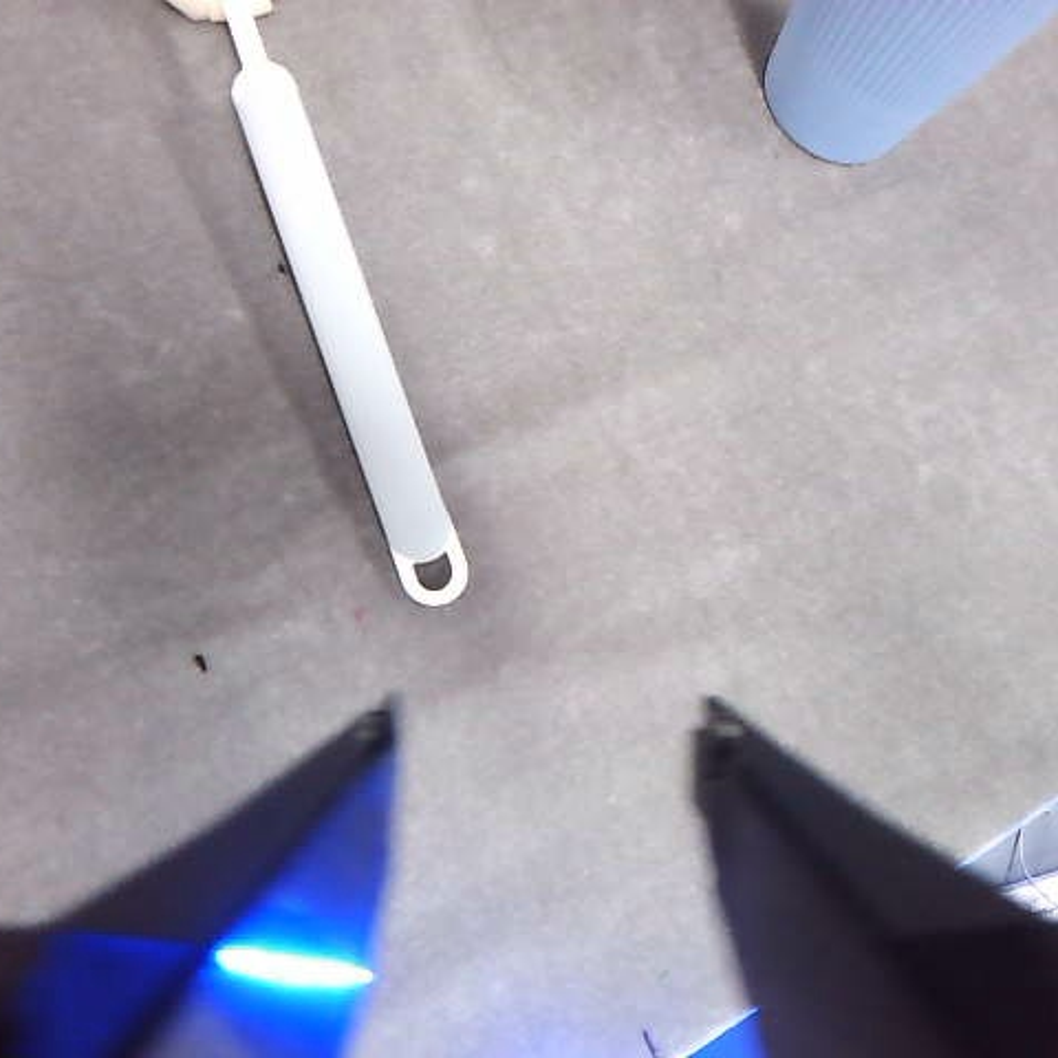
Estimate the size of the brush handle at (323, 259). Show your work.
Real size ≈ 17.4 cm
Endpoints: (250, 49), (444, 602)
Size in the image = √((444 - 250)² + (602 - 49)²) = 586 px
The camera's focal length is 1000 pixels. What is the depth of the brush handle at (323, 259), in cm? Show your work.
Distance from the camera = focal length × real size / size in the image = 1000 × 17.4 / 586 = 29.7 cm
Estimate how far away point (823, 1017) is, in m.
0.062
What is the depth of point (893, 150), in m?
0.374
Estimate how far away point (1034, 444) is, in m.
0.353
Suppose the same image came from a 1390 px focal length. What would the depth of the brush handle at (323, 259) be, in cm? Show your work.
Distance from the camera = focal length × real size / size in the image = 1390 × 17.4 / 586 = 41.3 cm
